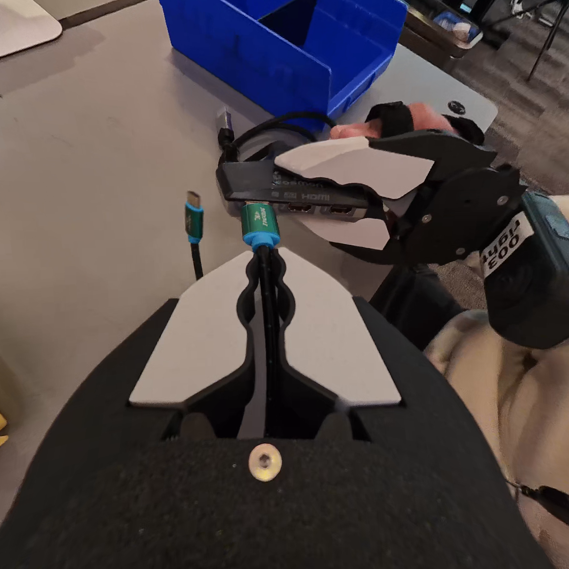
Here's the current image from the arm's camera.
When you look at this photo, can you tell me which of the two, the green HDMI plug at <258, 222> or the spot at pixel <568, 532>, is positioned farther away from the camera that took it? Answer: The spot at pixel <568, 532>.
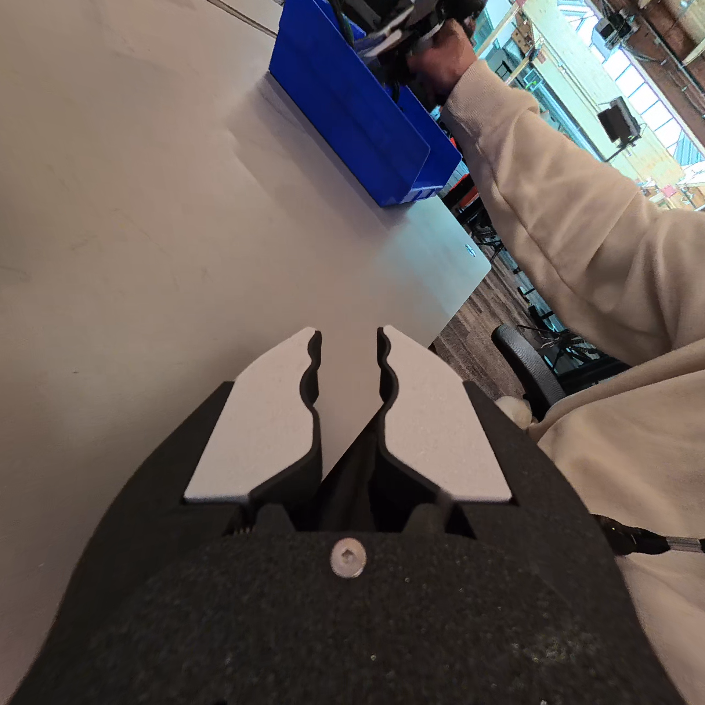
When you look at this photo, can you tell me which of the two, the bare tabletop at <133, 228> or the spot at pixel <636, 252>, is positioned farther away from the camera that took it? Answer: The spot at pixel <636, 252>.
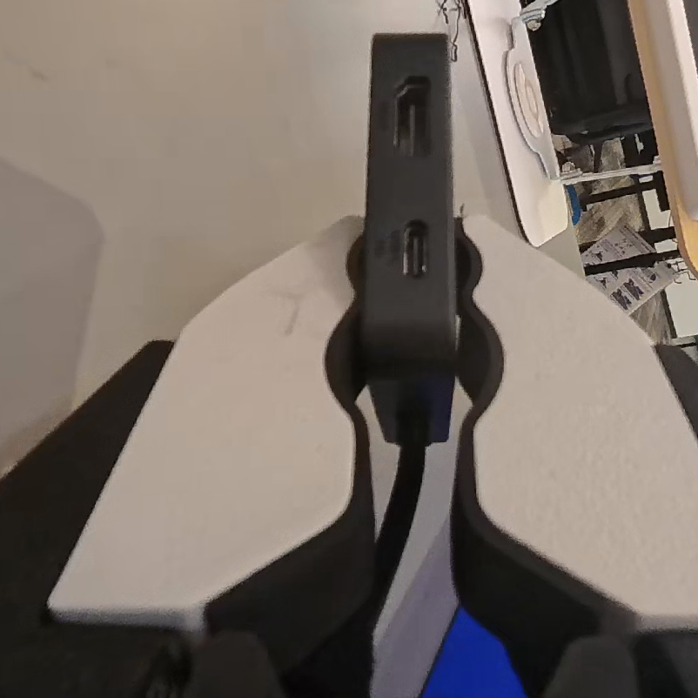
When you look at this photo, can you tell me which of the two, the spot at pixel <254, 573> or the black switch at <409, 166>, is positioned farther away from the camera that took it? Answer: The black switch at <409, 166>.
